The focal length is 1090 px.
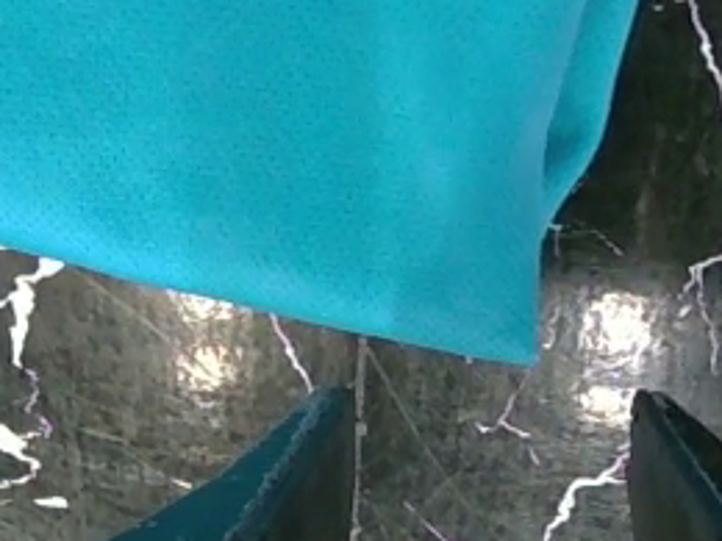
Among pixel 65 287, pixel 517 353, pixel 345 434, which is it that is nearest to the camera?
pixel 345 434

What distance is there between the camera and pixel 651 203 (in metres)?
0.174

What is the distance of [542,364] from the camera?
18.8cm

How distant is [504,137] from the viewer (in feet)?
0.524

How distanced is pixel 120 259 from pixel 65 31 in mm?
36

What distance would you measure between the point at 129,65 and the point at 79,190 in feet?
0.071

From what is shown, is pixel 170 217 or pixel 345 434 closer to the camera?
pixel 345 434

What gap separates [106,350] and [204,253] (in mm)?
40

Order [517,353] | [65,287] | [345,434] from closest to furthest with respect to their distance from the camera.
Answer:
[345,434], [517,353], [65,287]

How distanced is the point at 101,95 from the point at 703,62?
9.1 centimetres

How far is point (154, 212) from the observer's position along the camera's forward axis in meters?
0.172

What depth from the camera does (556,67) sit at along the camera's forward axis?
0.512ft

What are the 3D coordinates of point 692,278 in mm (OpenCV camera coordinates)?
(56, 1, 177)

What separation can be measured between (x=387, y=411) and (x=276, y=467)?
84 mm

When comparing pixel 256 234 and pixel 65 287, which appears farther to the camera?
pixel 65 287

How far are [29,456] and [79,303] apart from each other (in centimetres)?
3.5

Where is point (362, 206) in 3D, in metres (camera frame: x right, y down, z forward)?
(0.001, -0.010, 0.167)

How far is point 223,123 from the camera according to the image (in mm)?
166

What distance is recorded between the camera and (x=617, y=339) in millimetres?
184

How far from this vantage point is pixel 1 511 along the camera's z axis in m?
0.221

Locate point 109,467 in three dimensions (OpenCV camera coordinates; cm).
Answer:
(-4.7, 3.7, 21.2)

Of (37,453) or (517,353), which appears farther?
(37,453)

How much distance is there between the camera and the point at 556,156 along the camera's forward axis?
165mm
